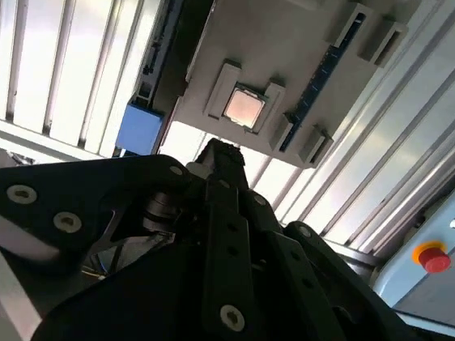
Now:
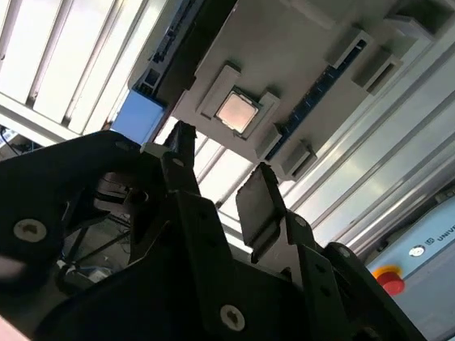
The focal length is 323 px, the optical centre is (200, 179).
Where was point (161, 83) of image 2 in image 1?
[155, 94]
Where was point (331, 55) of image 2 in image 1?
[330, 34]
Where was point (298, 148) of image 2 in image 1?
[312, 134]
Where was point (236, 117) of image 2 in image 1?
[243, 113]
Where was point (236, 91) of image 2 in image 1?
[239, 87]
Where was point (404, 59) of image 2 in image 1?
[410, 24]
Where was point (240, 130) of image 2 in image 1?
[250, 125]
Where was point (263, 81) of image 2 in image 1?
[265, 73]
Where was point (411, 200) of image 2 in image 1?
[444, 170]
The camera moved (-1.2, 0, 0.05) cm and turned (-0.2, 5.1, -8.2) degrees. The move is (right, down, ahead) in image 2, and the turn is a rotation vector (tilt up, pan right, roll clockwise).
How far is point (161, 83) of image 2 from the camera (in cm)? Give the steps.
Same point in image 1: (155, 94)
Lens distortion: small
With the camera's turn undone = (155, 94) rotated by (0.2, -5.1, 8.2) degrees = (138, 84)
Disparity in x = 138 - 161 = -23 px
Pixels from centre = 138 - 200 = -62 px
Depth = (focal length × move right - pixels from centre × move ahead) / disparity = (323 × (-1.2) - (-62) × 0.05) / (-23) = (-387.6 - (-3.1)) / (-23) = -384.5 / (-23) = 16.7 cm
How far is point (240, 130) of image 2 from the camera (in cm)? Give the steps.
Same point in image 1: (250, 125)
Lens distortion: small
With the camera's turn undone = (250, 125) rotated by (0.2, -5.1, 8.2) degrees = (228, 130)
Disparity in x = 228 - 240 = -12 px
Pixels from centre = 228 - 200 = 28 px
Depth = (focal length × move right - pixels from centre × move ahead) / disparity = (323 × (-1.2) - 28 × 0.05) / (-12) = (-387.6 - 1.4) / (-12) = -389 / (-12) = 32.4 cm
